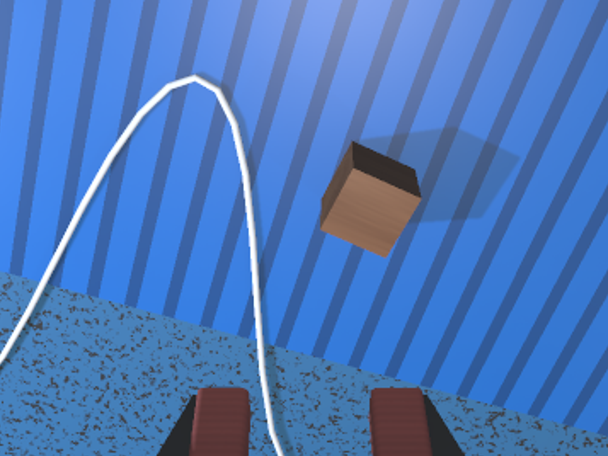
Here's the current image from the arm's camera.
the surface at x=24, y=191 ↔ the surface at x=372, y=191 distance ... 7 inches.
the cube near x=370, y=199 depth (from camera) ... 13 inches.
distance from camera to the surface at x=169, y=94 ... 14 inches.
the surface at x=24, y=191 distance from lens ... 15 inches.
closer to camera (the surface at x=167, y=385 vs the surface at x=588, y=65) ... The surface at x=588, y=65.
